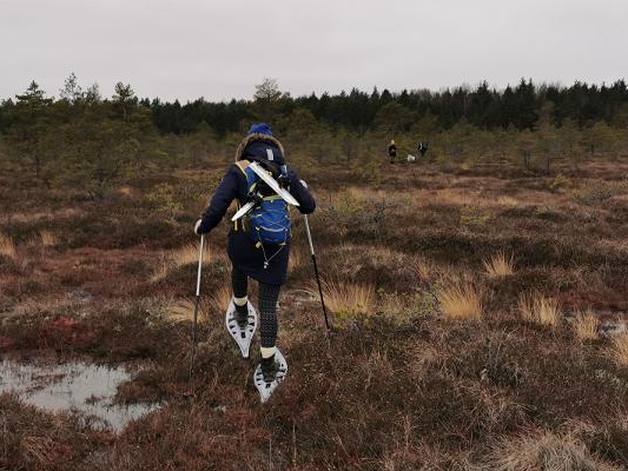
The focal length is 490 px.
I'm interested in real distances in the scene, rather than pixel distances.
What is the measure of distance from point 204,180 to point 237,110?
55.3m

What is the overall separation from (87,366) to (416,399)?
3.60 m

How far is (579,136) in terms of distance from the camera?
4037 centimetres

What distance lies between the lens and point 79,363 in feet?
17.8

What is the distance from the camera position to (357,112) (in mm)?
72127

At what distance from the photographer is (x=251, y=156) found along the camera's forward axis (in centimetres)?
444

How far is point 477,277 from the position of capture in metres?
8.33

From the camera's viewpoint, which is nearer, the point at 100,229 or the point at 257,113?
the point at 100,229

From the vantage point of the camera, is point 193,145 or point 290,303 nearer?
point 290,303

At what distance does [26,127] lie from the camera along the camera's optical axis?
28542mm

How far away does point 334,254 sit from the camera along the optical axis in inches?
386

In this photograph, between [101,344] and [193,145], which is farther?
[193,145]

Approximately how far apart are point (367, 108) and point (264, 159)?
7079cm

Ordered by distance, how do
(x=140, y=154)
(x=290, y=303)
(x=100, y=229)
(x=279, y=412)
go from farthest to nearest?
1. (x=140, y=154)
2. (x=100, y=229)
3. (x=290, y=303)
4. (x=279, y=412)

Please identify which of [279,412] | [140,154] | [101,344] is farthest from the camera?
[140,154]

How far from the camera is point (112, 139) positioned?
18.6 m

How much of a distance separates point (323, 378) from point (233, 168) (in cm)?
203

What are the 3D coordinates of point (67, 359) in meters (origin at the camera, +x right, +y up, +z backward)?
(-2.78, -1.40, -5.49)

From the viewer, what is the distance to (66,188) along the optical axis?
1912 centimetres

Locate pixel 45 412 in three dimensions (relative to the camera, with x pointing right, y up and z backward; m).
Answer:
(-2.20, -1.45, -3.98)

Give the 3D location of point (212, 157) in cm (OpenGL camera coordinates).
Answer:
(-989, 764, -4780)

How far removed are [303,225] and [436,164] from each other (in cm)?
2861

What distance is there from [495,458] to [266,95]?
41641 mm
